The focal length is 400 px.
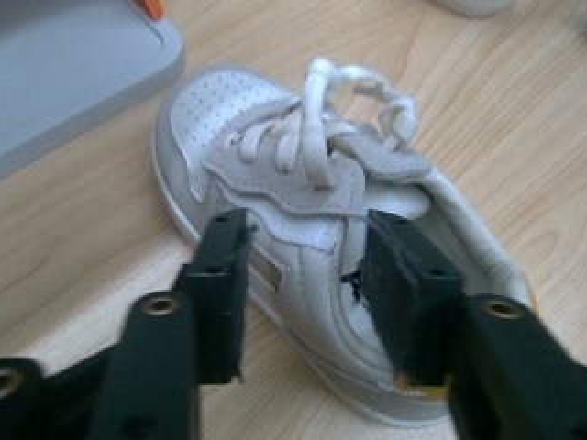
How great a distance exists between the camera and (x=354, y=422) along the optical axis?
0.15m

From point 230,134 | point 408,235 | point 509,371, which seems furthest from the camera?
point 230,134

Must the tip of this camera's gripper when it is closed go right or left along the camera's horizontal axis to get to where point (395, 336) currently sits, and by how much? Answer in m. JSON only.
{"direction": "right", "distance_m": 0.019}

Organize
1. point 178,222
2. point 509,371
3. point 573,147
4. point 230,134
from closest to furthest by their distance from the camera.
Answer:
point 509,371
point 230,134
point 178,222
point 573,147

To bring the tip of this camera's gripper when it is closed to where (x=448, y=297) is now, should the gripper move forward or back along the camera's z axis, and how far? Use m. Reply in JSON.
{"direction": "back", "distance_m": 0.039}

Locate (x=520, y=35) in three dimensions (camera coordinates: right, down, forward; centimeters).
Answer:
(13.8, -11.3, 25.1)

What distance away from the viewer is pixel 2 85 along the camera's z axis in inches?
7.01

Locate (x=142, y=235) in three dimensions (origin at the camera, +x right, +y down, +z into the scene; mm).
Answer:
(-65, 7, 167)

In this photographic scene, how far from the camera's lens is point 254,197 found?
0.11 metres

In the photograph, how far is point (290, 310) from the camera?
0.388 feet

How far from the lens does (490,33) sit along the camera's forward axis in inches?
9.80

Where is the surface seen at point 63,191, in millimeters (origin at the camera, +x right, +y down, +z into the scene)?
(-103, -13, 170)

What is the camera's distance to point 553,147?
0.21 m

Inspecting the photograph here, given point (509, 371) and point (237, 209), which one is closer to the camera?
point (509, 371)

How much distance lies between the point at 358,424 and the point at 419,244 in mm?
92

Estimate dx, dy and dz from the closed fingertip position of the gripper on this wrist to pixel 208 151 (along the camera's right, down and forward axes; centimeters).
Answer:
(-3.1, -3.1, 2.1)

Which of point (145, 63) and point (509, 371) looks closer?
point (509, 371)

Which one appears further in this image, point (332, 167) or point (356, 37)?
point (356, 37)

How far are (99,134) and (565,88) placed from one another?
255 mm

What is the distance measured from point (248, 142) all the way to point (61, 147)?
0.11 m

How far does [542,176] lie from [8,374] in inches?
9.00

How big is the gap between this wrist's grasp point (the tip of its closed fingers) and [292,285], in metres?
0.01

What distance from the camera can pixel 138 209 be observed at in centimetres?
17.1

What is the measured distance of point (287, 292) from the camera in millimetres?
117

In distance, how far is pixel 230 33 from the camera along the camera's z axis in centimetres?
22.3

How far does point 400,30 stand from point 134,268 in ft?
0.67
